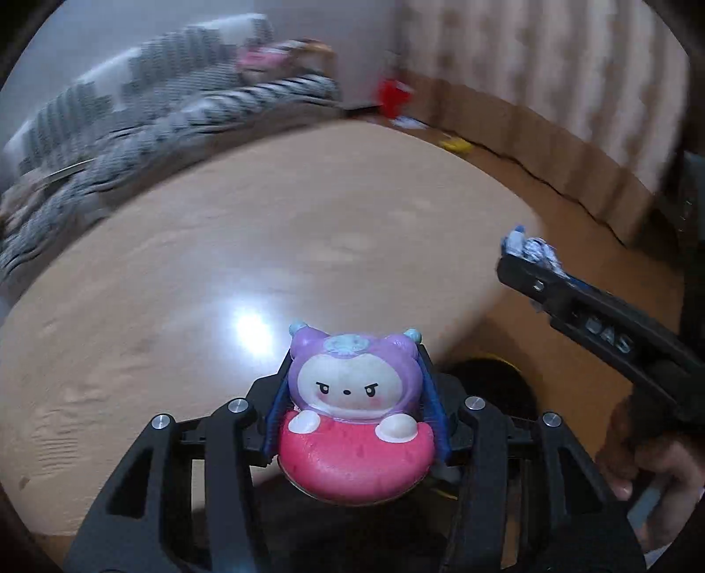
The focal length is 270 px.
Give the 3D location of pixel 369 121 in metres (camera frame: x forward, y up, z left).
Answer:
(1.822, 1.275, -0.120)

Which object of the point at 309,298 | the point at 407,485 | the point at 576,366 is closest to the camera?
the point at 407,485

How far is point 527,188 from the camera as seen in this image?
129.2 centimetres

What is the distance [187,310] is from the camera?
0.239m

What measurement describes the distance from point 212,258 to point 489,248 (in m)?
0.327

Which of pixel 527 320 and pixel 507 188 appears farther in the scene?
pixel 527 320

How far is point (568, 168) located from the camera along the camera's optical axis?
1.158 m

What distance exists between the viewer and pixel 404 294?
0.252m

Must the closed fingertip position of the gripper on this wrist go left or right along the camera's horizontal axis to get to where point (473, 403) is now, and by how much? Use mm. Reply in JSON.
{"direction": "right", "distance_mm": 38}

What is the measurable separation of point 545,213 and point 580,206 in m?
0.462

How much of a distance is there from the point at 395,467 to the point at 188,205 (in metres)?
0.442

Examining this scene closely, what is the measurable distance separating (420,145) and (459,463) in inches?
21.56

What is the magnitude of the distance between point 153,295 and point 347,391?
28.6 cm

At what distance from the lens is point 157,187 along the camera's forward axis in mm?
415

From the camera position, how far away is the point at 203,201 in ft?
1.202

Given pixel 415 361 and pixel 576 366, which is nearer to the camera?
pixel 415 361

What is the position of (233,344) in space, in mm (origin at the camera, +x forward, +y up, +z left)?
(218, -51, 105)

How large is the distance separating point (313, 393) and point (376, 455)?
30 millimetres

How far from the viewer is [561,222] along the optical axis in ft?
3.635

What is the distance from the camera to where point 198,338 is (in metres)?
0.221

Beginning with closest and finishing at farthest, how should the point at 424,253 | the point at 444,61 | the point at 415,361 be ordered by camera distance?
the point at 415,361
the point at 424,253
the point at 444,61

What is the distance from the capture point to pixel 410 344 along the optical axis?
0.108 m

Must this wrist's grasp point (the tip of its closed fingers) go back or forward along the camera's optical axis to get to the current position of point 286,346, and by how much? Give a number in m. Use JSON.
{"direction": "forward", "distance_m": 0.088}

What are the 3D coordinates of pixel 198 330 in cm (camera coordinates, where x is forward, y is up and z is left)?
(22.5, -4.2, 14.8)

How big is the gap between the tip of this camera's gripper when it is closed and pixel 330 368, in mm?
45

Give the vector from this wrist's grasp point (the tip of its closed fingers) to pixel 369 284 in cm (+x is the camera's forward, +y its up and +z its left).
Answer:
(12.9, 3.6, -1.6)

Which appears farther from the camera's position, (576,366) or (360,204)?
(576,366)
